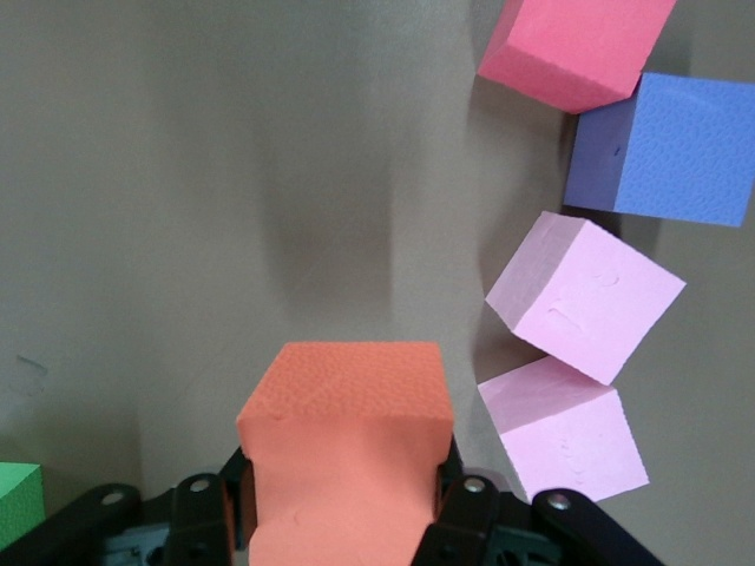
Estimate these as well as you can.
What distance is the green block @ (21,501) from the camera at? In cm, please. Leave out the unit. 28.8
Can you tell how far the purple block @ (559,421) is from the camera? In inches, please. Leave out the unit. 9.1
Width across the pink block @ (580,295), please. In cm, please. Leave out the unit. 7.8
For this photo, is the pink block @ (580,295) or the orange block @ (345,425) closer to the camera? orange block
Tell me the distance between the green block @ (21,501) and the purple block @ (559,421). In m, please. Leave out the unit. 0.331
